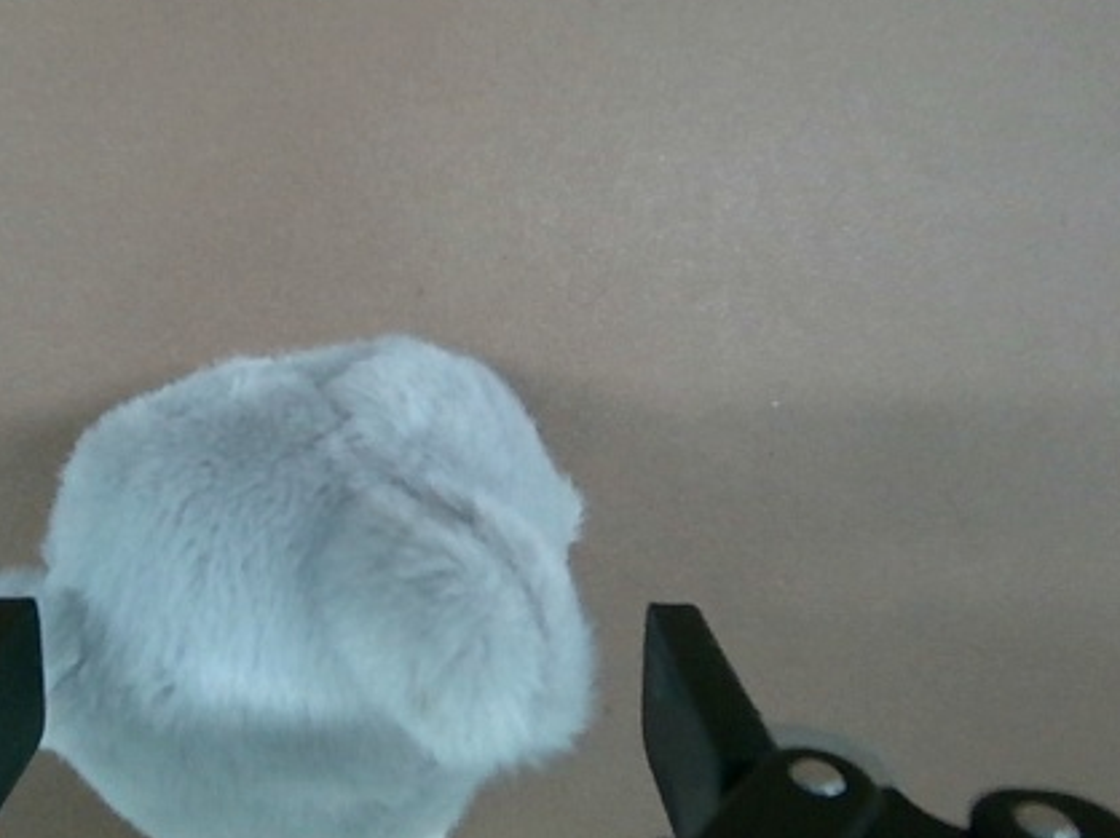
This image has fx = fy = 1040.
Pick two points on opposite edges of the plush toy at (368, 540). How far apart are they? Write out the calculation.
Physical size ≈ 8.6 cm
Opposite edges: (129, 821), (503, 383)
Size in the image = sqrt((503 - 129)^2 + (821 - 383)^2) = 576 px
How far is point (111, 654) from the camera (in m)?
0.145
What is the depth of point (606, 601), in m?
0.217
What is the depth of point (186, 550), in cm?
14.2
